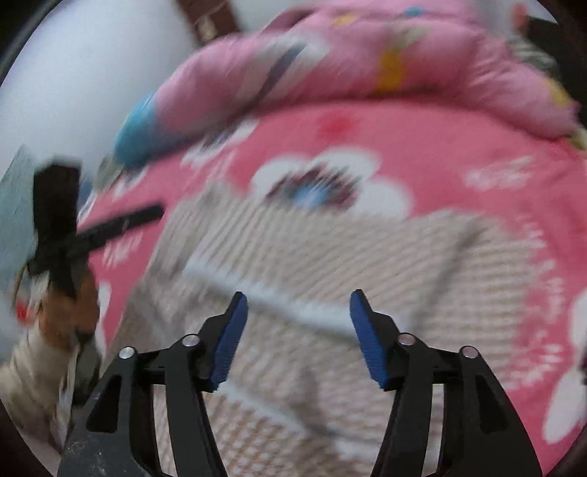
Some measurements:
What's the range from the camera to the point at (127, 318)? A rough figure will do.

24 cm.

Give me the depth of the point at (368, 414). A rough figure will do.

12 cm.

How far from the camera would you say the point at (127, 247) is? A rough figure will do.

35 cm.

